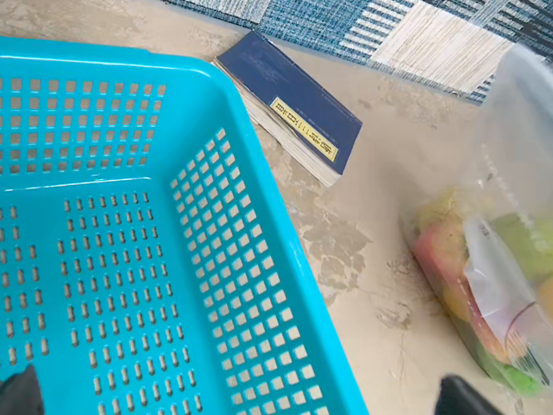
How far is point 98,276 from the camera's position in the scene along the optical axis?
0.963ft

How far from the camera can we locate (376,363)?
0.398 meters

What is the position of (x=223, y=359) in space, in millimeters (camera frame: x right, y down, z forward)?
(-40, 101, 306)

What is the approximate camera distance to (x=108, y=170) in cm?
32.3

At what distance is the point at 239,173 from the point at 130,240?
99 mm

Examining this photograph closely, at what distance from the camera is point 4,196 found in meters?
0.281

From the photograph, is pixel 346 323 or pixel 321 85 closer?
pixel 346 323

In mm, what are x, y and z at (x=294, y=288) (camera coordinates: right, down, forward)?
(9, 45, 261)

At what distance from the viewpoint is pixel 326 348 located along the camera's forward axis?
0.247 metres

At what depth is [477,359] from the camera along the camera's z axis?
462 mm

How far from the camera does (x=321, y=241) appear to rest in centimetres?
42.8

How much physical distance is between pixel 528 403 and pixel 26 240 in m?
0.508

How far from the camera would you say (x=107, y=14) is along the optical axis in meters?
0.417

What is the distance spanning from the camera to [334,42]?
632 millimetres

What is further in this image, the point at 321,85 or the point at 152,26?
the point at 321,85

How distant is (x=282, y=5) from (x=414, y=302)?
15.33 inches

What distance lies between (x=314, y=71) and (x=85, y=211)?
1.223 feet

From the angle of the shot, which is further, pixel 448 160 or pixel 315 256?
pixel 448 160

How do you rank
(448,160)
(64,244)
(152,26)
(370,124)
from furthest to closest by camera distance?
1. (448,160)
2. (370,124)
3. (152,26)
4. (64,244)

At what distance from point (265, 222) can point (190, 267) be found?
0.291ft

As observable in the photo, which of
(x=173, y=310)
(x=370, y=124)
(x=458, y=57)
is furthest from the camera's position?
(x=458, y=57)

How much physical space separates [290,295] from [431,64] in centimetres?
59.9

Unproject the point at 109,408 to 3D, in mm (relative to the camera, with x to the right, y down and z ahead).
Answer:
(-107, 117, 264)
